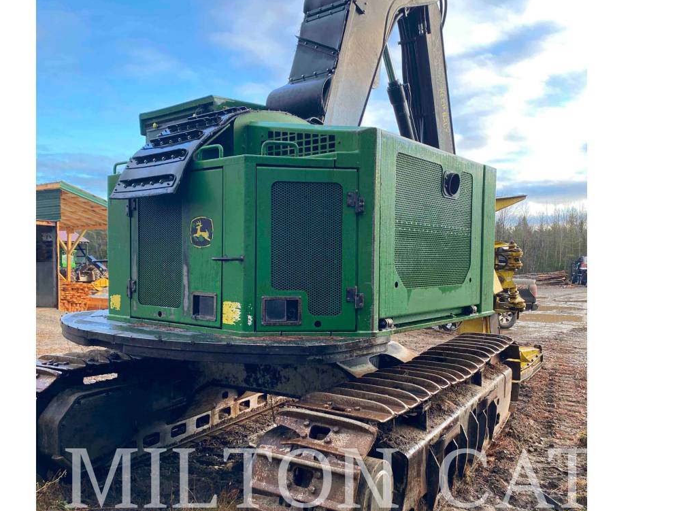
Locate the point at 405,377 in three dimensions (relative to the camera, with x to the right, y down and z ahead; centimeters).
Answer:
(42, 79, 371)

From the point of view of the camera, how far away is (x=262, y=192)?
3356 millimetres

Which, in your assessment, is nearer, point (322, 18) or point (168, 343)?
point (168, 343)

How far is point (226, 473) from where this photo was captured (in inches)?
169

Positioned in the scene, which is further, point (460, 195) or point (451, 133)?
point (451, 133)

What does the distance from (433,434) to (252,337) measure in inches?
46.6

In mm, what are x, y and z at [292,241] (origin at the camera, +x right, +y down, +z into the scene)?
(-280, -83, 3380)

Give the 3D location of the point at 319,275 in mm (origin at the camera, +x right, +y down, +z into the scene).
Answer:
(-125, 121, 3380)

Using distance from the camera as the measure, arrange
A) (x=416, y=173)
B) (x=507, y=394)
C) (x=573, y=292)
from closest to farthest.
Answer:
(x=416, y=173)
(x=507, y=394)
(x=573, y=292)

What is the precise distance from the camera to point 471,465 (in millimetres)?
4364

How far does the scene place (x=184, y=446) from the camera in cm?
473

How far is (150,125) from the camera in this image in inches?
174

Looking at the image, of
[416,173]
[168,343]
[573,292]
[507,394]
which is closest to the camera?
[168,343]

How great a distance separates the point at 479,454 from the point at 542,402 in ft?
8.30

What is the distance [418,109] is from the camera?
548cm

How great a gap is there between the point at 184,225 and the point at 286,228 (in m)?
0.73

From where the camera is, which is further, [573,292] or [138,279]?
[573,292]

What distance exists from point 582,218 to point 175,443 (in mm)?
3608

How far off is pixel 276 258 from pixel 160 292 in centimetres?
97

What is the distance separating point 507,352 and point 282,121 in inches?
141

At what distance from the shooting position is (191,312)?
11.7ft

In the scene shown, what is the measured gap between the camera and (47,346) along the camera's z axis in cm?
956

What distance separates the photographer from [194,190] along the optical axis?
11.8 feet
